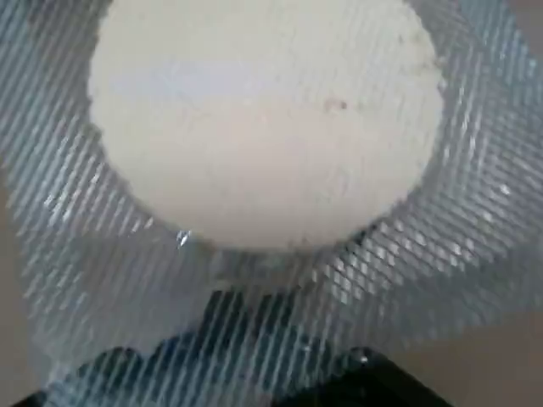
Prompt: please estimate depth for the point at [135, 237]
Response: 7.5 centimeters

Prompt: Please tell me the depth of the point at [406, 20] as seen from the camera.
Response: 8.1 centimeters

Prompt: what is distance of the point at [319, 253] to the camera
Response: 8.2 centimeters

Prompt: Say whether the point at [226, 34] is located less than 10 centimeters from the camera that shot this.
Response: yes

